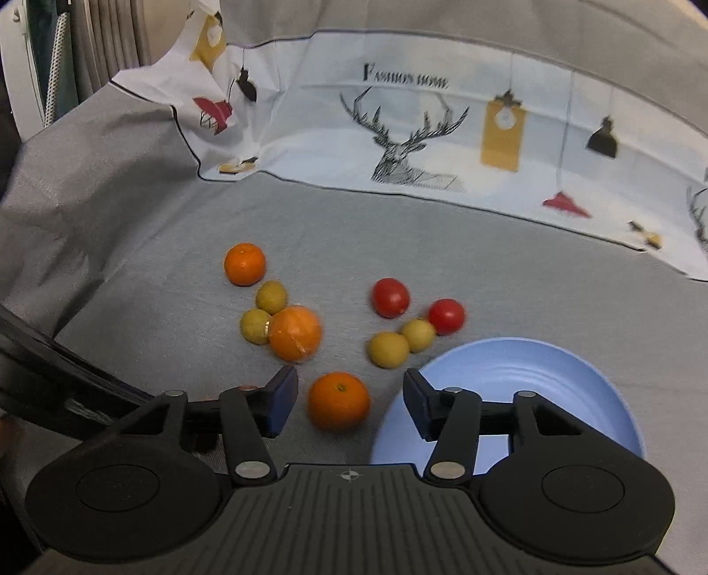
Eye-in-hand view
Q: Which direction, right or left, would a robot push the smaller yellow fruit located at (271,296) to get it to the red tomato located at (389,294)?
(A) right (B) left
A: A
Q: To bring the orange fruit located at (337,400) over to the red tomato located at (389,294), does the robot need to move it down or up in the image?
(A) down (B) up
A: B
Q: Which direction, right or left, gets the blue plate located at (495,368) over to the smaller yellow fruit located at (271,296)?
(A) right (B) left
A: B
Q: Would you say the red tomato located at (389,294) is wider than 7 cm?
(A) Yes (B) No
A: B
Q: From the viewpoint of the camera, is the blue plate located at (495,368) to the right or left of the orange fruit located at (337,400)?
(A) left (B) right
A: B
